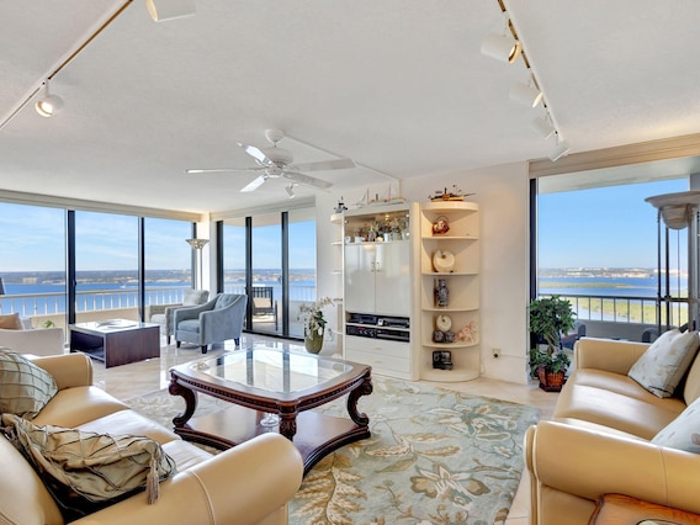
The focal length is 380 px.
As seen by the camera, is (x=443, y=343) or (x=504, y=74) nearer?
(x=504, y=74)

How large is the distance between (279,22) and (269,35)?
0.11 metres

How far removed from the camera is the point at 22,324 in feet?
13.2

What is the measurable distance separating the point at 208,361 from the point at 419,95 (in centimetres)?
255

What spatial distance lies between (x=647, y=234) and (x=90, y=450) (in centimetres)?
471

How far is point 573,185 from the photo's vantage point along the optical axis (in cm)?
429

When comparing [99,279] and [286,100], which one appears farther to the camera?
[99,279]

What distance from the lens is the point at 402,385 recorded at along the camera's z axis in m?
3.96

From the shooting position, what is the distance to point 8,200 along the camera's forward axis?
4.96 m

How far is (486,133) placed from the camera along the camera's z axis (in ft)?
10.5

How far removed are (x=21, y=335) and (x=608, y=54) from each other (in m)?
5.01

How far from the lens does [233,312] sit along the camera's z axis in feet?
18.1

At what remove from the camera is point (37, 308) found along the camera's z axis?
606 centimetres

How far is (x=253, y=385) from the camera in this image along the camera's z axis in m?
2.50

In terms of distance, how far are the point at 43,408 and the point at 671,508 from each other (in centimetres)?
276

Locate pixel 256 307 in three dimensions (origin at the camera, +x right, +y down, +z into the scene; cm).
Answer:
(-171, 82, 686)

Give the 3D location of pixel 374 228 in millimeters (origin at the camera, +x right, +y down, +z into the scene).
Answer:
(285, -414, 4663)

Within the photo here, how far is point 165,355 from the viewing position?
5101 mm

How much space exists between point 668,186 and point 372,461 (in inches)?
150

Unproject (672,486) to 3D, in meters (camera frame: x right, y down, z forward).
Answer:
(0.98, 0.68, 1.21)

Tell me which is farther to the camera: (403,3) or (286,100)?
(286,100)

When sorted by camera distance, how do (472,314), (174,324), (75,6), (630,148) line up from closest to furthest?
(75,6) < (630,148) < (472,314) < (174,324)

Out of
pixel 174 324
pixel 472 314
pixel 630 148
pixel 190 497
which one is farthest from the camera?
pixel 174 324
